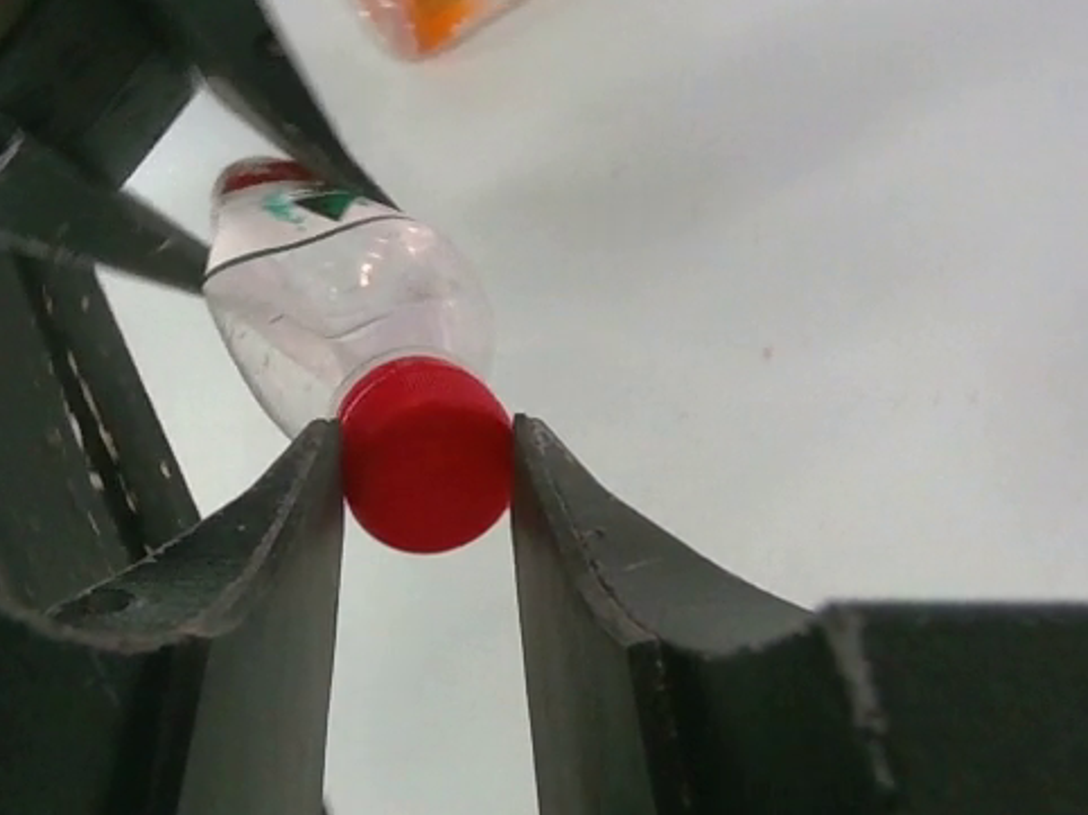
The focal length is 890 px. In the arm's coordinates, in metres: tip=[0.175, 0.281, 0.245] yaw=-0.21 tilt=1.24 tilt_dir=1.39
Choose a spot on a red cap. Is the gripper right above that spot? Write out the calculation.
Red cap: pixel (427, 430)
Where the gripper would land: (427, 434)
Offset right in the picture: about 0.001 m
Offset up in the picture: about -0.002 m
Picture right, in the arm's axes = (cos(yaw), sin(yaw)) = (cos(-0.21), sin(-0.21)) = (0.978, -0.208)
Picture up, in the arm's axes = (-sin(yaw), cos(yaw)) = (0.208, 0.978)
Move = offset right * picture right + offset up * picture up = 0.001 * (0.978, -0.208) + (-0.002) * (0.208, 0.978) = (0.001, -0.002) m
Goal = tip + move = (0.175, 0.281) + (0.001, -0.002) = (0.176, 0.279) m
Distance to move = sqrt(0.001^2 + (-0.002)^2) = 0.002 m
Lined up (within 0.02 m)? 0.002 < 0.02, so yes
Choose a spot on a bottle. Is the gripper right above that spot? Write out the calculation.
Bottle: pixel (351, 317)
Where the gripper would land: (427, 434)
Offset right in the picture: about -0.019 m
Offset up in the picture: about 0.034 m
Picture right, in the arm's axes = (cos(yaw), sin(yaw)) = (cos(-0.21), sin(-0.21)) = (0.978, -0.208)
Picture up, in the arm's axes = (-sin(yaw), cos(yaw)) = (0.208, 0.978)
Move = offset right * picture right + offset up * picture up = -0.019 * (0.978, -0.208) + 0.034 * (0.208, 0.978) = (-0.012, 0.037) m
Goal = tip + move = (0.175, 0.281) + (-0.012, 0.037) = (0.163, 0.318) m
Distance to move = sqrt((-0.012)^2 + 0.037^2) = 0.039 m
Lined up (within 0.02 m)? 0.039 >= 0.02, so no
